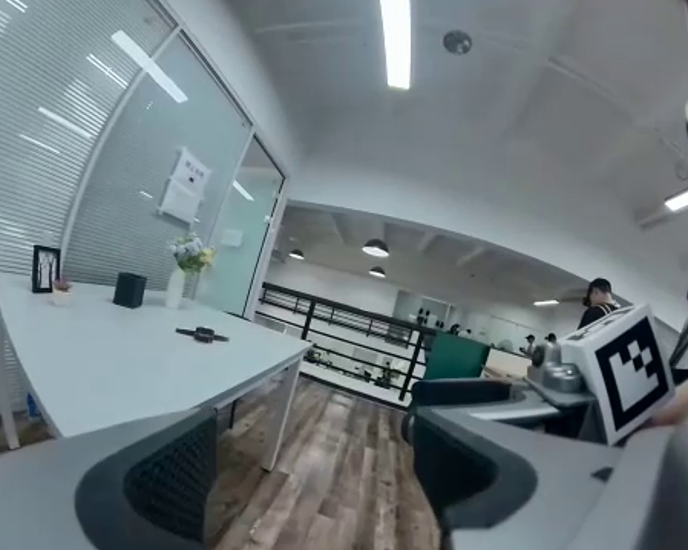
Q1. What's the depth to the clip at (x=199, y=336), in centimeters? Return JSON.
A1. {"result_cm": 58.4}

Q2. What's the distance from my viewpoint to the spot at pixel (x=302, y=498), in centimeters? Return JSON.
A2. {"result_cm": 79.3}

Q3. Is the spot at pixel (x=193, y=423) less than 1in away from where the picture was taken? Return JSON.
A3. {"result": false}

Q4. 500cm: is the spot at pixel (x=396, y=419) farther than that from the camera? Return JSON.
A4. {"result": false}

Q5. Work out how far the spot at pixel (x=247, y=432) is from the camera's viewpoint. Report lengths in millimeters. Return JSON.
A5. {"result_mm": 1176}

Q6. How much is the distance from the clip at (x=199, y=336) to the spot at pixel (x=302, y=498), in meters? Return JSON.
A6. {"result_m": 0.943}

